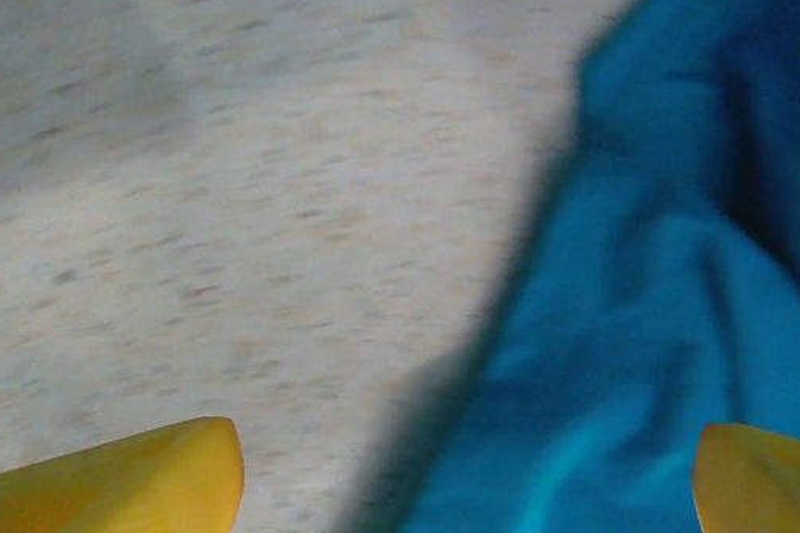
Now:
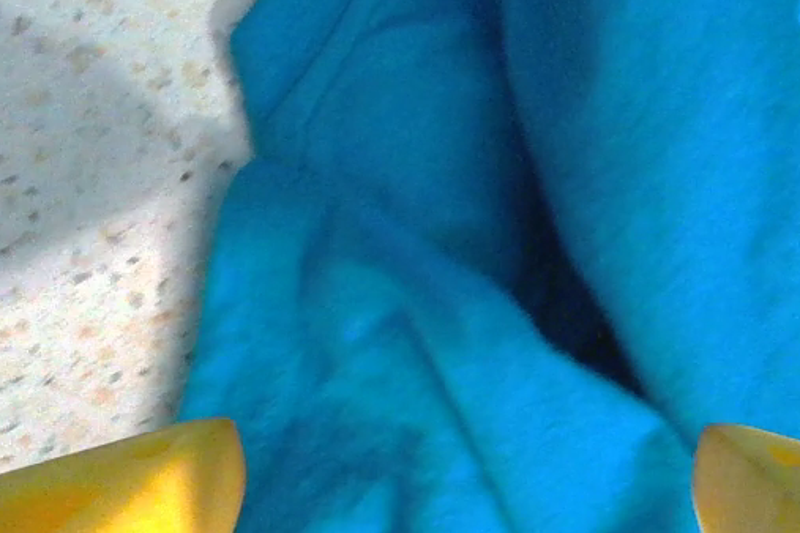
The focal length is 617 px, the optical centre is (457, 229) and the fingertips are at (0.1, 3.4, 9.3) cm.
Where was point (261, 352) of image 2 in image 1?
[573, 279]
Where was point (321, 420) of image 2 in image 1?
[609, 335]
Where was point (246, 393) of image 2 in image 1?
[555, 307]
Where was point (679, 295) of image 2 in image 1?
out of view
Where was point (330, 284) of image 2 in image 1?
[648, 235]
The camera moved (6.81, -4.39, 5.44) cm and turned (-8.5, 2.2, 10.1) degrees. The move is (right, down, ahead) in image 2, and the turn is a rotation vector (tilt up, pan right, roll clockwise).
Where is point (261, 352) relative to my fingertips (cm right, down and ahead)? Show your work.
In image 1: (573, 279)
Lens distortion: small
Corrected for the turn = (573, 279) rotated by (8.5, -2.2, -10.1) degrees = (548, 169)
Parallax in x = 548 - 261 = 287 px
Pixels from centre = 548 - 457 = 91 px
Depth = (focal length * move right - pixels from centre * move ahead) / parallax = (617 * 6.81 - 91 * 5.44) / 287 = (4201.77 - 495.04) / 287 = 3706.73 / 287 = 12.9 cm
Right of the camera = (x - centre x) * depth / focal length = (261 - 457) * 12.9 / 617 = -4.1 cm
Down from the camera = (y - centre y) * depth / focal length = (352 - 229) * 12.9 / 617 = 2.6 cm
From the fingertips = (right, down, depth) - fingertips = (-4.1, 2.6, 12.9) - (0.1, 3.4, 9.3) = (-4.2, -0.8, 3.6) cm
Would closing now pinch that exact spot? no
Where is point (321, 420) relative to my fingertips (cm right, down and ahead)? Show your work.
In image 1: (609, 335)
Lens distortion: small
Corrected for the turn = (609, 335) rotated by (8.5, -2.2, -10.1) degrees = (591, 217)
Parallax in x = 591 - 321 = 270 px
Pixels from centre = 591 - 457 = 134 px
Depth = (focal length * move right - pixels from centre * move ahead) / parallax = (617 * 6.81 - 134 * 5.44) / 270 = (4201.77 - 728.96) / 270 = 3472.81 / 270 = 12.9 cm
Right of the camera = (x - centre x) * depth / focal length = (321 - 457) * 12.9 / 617 = -2.8 cm
Down from the camera = (y - centre y) * depth / focal length = (420 - 229) * 12.9 / 617 = 4.0 cm
From the fingertips = (right, down, depth) - fingertips = (-2.8, 4.0, 12.9) - (0.1, 3.4, 9.3) = (-2.9, 0.6, 3.6) cm
Would closing now pinch that exact spot? no
